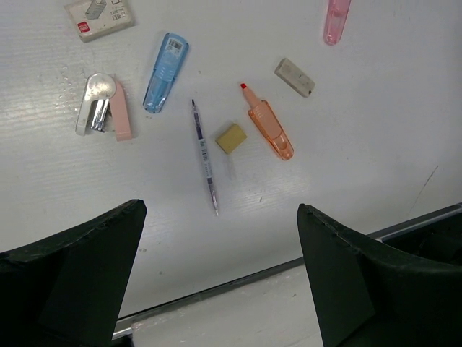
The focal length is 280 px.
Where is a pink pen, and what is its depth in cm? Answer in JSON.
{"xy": [337, 11], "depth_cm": 34.6}
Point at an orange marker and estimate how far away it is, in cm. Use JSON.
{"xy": [262, 115], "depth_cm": 34.5}
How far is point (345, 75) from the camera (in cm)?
38.2
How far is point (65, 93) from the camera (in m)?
0.28
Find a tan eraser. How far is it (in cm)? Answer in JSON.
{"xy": [229, 140], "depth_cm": 34.0}
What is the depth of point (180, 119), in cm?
32.7
